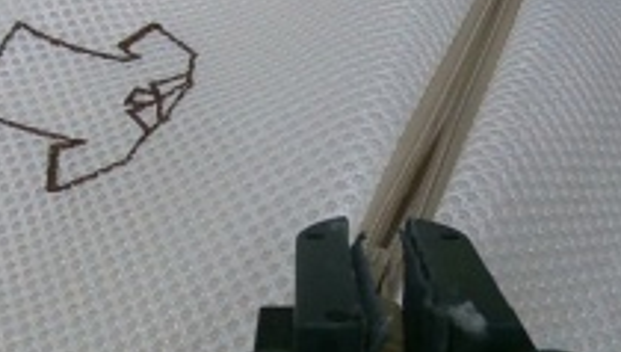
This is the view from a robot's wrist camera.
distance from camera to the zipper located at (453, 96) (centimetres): 19.2
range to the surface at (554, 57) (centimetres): 19.7
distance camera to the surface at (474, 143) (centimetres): 17.6
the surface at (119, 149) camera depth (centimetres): 18.2
